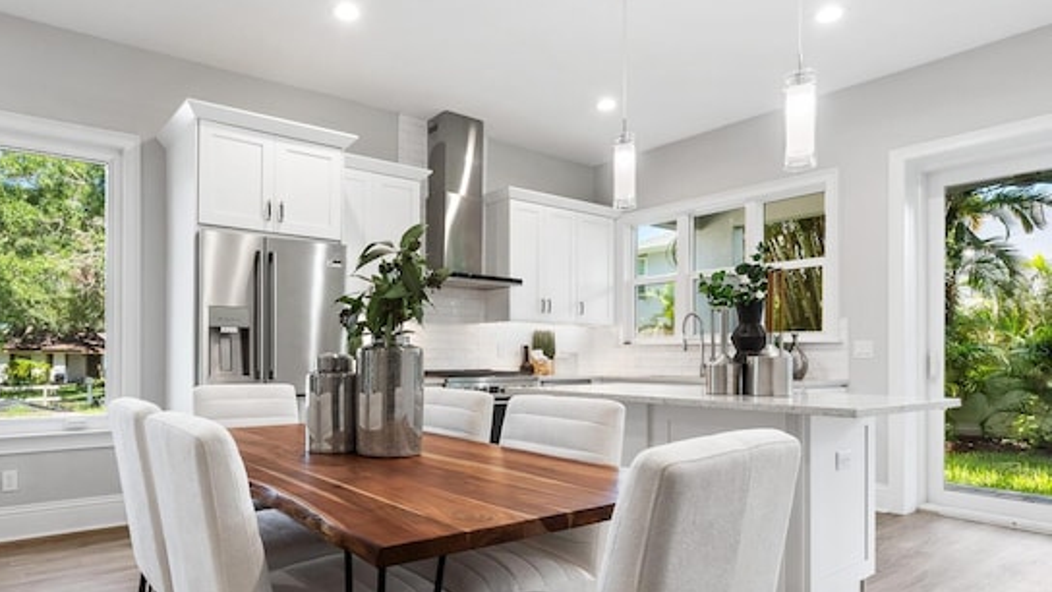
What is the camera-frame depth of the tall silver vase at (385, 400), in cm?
176.2
